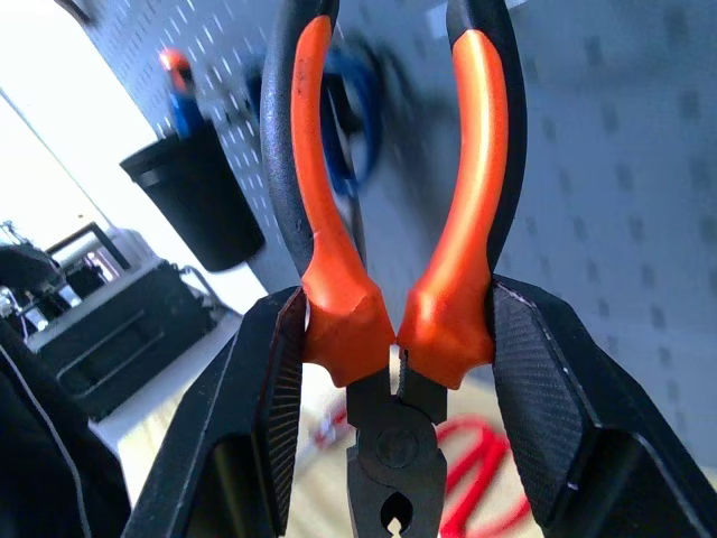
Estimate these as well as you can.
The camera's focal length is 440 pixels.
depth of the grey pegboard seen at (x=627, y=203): 173 mm
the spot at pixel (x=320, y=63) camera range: 95 mm
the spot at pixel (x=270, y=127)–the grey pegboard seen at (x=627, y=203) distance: 150 mm
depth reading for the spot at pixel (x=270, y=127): 92 mm
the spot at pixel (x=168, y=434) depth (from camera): 63 mm
